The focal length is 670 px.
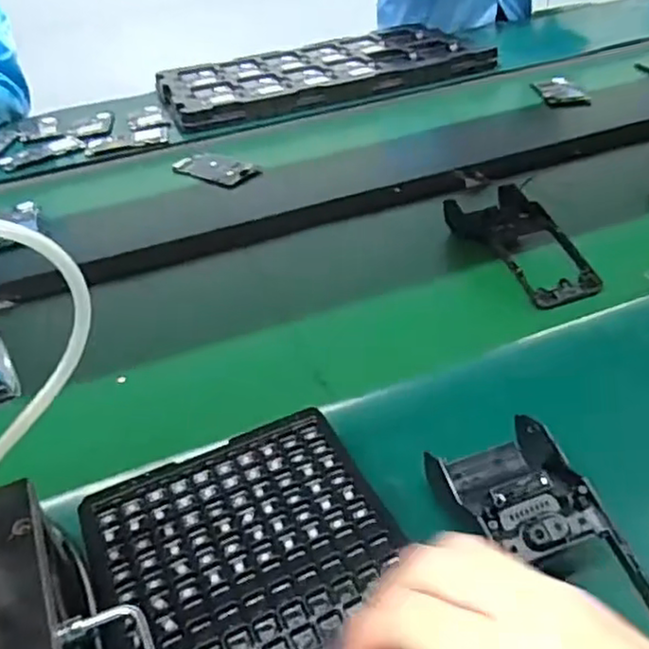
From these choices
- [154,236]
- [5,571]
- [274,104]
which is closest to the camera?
[5,571]

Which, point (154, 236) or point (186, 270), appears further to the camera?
point (154, 236)

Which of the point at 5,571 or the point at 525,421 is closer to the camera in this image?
the point at 5,571

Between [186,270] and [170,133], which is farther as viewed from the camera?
[170,133]

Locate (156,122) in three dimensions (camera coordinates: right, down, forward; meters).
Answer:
(-0.284, -0.341, 1.128)

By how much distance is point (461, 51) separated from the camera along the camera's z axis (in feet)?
3.98

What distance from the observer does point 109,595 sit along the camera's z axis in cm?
35.6

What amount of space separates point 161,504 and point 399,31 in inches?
49.41

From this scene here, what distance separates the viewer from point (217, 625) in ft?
1.12

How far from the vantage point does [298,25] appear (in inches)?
101.66

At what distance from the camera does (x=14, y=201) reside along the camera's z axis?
2.975 ft

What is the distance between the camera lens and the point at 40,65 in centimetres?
238.5

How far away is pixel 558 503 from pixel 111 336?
1.669ft

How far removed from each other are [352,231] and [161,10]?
2135 millimetres

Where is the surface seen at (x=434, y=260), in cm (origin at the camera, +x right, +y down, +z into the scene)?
(12.3, -7.1, 73.9)

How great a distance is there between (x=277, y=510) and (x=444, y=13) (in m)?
1.40

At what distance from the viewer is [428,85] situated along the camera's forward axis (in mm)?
1170

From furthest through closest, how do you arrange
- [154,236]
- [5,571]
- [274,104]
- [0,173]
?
[274,104] > [0,173] > [154,236] > [5,571]

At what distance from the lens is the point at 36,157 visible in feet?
3.39

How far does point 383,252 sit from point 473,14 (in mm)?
1019

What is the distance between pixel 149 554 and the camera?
1.244ft

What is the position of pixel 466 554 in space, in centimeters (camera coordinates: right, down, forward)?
(5.5, 8.8, 25.5)

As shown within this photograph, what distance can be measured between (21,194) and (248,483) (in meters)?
0.69
